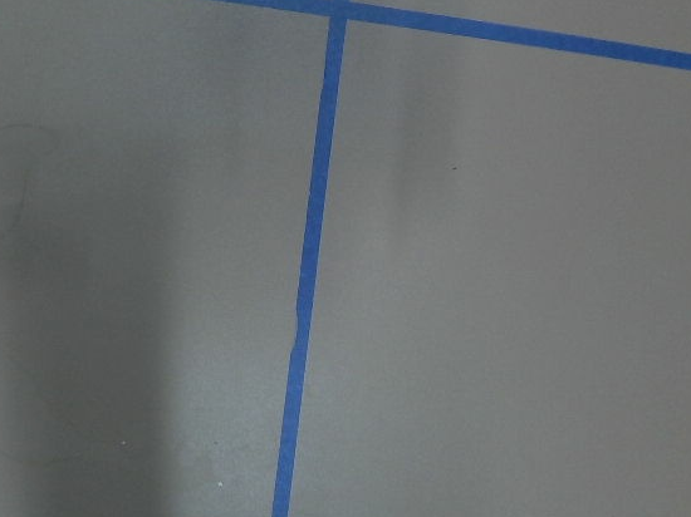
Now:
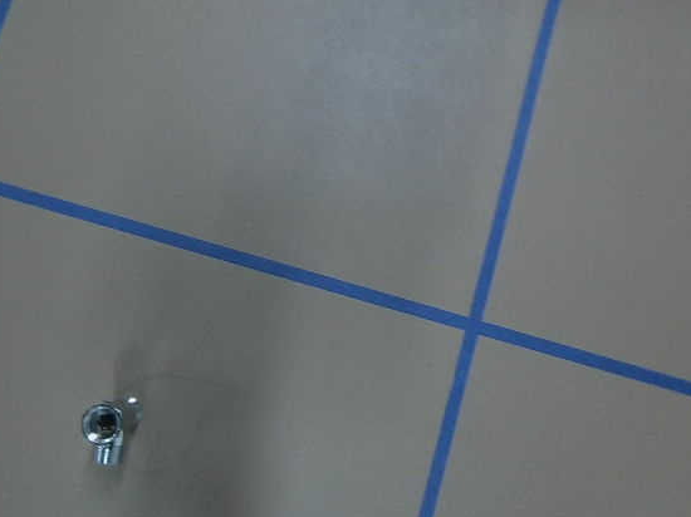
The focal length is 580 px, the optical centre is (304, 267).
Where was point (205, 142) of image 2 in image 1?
out of view
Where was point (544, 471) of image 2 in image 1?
[441, 169]
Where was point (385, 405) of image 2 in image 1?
[246, 123]
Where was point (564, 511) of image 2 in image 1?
[469, 210]
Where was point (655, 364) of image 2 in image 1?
[557, 26]
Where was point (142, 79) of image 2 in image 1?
out of view
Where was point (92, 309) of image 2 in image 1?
out of view
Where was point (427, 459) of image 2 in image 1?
[306, 177]
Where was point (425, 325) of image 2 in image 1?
[280, 17]
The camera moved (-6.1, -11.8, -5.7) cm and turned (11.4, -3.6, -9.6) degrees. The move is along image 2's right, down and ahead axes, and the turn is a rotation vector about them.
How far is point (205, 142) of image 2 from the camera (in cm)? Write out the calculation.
Same point in image 1: out of view, so can't triangulate
Depth by eye: about 42.9 cm
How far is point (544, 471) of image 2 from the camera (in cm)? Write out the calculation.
Same point in image 1: (441, 169)
Lens distortion: small
Without the rotation = (441, 169) rotated by (-11.4, 3.6, 9.6) degrees = (483, 312)
Shift in y = 312 - 471 = -159 px
Pixels from centre = 312 - 267 = 45 px
Depth = (focal length * move down - pixels from centre * move ahead) / shift = (580 * (-11.8) - 45 * (-5.7)) / (-159) = (-6844 - (-256.5)) / (-159) = -6587.5 / (-159) = 41.4 cm
